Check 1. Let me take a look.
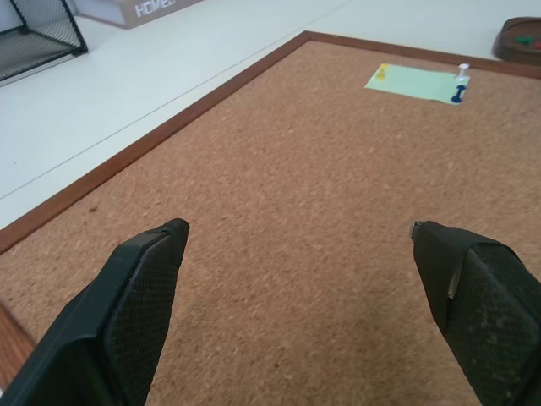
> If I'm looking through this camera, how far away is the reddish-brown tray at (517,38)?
316 mm.
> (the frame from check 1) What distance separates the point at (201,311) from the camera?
151 mm.
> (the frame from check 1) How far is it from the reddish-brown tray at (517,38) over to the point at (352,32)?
166 mm.
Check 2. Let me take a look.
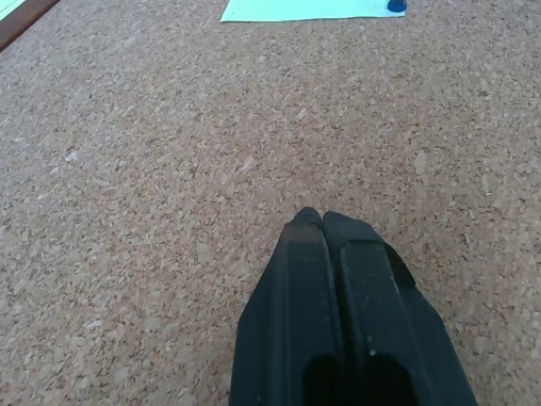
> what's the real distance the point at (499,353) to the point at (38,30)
227 mm.
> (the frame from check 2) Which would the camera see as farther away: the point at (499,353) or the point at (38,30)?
The point at (38,30).
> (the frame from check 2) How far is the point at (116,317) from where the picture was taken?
103 mm.
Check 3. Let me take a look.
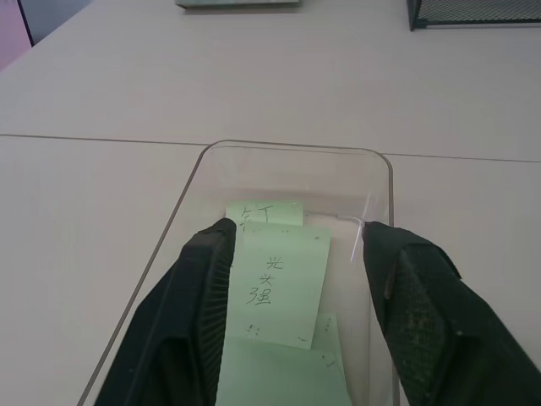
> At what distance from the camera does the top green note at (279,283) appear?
184 mm.
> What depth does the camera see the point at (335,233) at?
206 mm.
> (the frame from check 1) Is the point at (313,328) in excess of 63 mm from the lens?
Yep.
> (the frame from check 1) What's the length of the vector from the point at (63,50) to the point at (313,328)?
484 mm.
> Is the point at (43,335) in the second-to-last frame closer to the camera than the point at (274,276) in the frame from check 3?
Yep.
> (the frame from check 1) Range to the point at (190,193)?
208 mm.
